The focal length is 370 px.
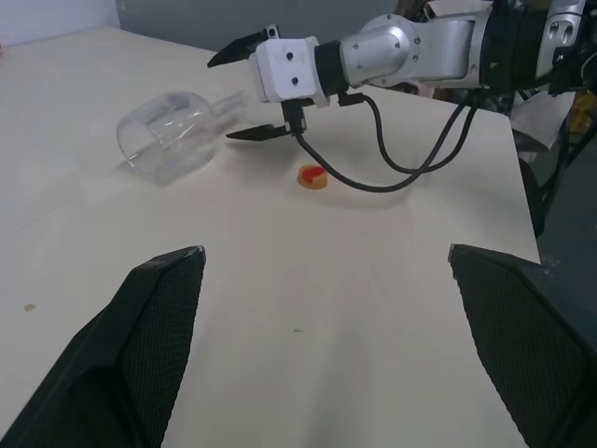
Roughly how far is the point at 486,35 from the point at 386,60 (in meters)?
0.076

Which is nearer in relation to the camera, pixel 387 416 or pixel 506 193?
pixel 387 416

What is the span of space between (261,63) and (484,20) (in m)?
0.176

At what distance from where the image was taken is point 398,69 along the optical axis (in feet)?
1.037

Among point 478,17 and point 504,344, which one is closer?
point 504,344

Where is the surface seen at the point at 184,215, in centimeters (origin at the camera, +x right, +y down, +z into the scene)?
(-9.5, -0.9, 30.7)

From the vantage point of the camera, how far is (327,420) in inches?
7.58

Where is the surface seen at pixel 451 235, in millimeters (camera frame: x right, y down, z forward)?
(132, 8, 318)

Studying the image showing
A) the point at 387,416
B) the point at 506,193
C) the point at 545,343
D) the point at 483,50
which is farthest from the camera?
the point at 506,193

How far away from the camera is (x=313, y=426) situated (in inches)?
7.47

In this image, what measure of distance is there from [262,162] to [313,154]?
0.066 meters

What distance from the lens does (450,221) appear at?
1.093 feet

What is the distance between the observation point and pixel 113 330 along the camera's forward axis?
61mm

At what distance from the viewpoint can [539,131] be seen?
108.7 centimetres

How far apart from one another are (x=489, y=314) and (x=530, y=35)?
0.900 ft

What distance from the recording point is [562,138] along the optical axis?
41.92 inches

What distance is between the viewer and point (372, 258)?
0.947ft

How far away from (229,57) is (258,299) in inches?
9.88

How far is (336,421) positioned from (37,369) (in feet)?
0.533

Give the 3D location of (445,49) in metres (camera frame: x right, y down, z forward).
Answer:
(0.119, -0.143, 0.294)

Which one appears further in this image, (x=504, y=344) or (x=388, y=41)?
(x=388, y=41)

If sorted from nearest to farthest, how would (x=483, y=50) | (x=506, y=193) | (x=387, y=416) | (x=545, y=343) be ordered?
(x=545, y=343)
(x=387, y=416)
(x=483, y=50)
(x=506, y=193)

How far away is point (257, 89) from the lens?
0.304 m
